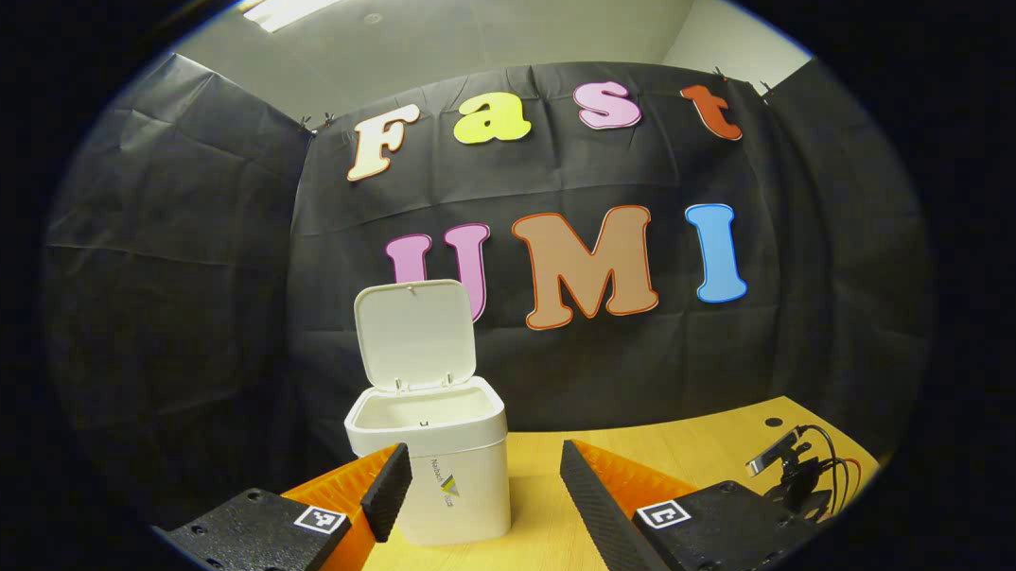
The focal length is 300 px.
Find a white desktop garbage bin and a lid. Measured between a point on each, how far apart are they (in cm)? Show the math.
White desktop garbage bin: at (429, 406), depth: about 47.1 cm
Lid: at (411, 314), depth: about 45.5 cm
Gap in the image plane: about 18.0 cm
Depth gap = 47.1 - 45.5 = 1.6 cm
Distance = sqrt(gap in the image plane^2 + depth gap^2) = sqrt(18.0^2 + 1.6^2) = 18.1 cm
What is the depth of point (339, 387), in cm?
86.8
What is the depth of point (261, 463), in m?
0.630
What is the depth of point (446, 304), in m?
0.465
